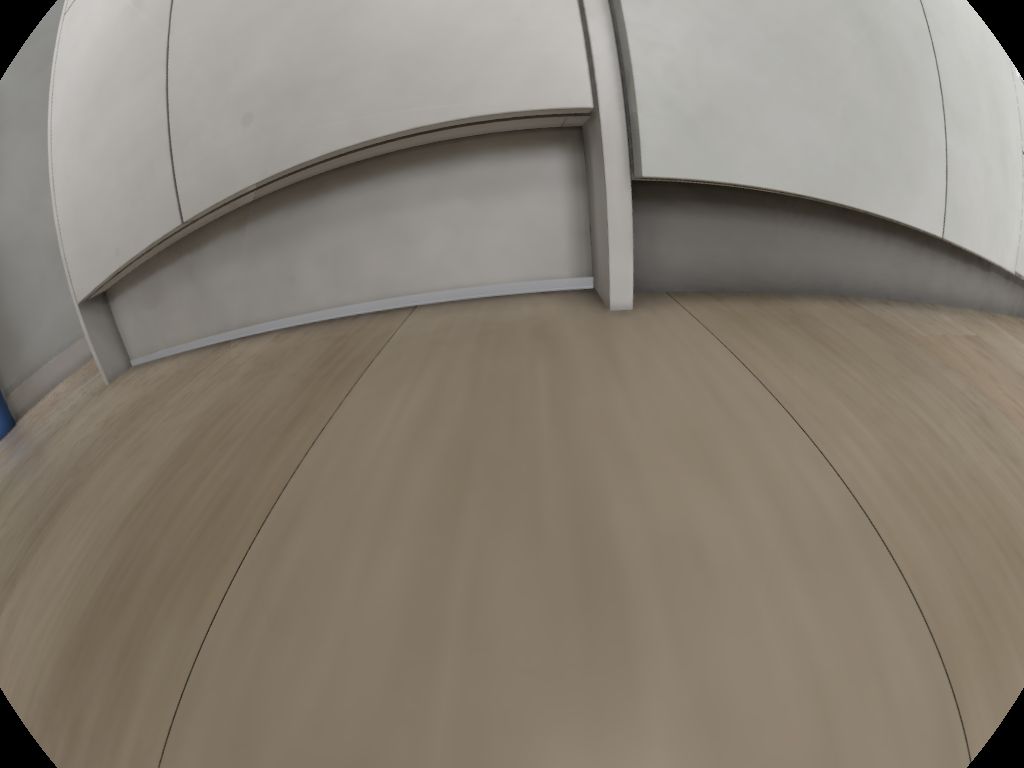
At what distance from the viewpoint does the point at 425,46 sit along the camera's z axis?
0.534ft

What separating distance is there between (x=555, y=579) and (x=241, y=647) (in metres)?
0.102

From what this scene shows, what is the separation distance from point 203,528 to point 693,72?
0.369 metres

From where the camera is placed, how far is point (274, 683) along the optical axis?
59 mm

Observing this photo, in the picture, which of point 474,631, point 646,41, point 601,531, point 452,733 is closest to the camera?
point 452,733

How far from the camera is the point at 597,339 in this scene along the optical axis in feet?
0.722

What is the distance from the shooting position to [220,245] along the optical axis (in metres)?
0.293

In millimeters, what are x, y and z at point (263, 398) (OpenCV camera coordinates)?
(-169, 10, 204)

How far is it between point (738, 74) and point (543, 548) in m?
0.300

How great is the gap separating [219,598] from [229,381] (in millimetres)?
224

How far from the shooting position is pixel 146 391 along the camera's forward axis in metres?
0.259

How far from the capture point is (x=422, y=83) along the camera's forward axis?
179 mm

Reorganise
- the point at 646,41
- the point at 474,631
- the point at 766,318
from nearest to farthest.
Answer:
1. the point at 474,631
2. the point at 646,41
3. the point at 766,318

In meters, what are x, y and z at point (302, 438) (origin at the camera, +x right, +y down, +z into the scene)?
(-0.107, 0.028, 0.160)

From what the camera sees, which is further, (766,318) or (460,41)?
(766,318)

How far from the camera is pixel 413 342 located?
0.818 ft

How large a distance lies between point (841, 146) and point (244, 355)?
0.570 metres

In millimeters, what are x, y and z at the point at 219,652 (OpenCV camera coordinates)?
(-92, 84, 62)

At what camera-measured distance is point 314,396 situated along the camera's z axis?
19.7 cm

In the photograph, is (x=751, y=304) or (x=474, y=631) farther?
(x=751, y=304)

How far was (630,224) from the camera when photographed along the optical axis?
22.8cm

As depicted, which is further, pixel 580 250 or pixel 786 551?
pixel 580 250

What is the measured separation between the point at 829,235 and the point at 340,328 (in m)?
0.500
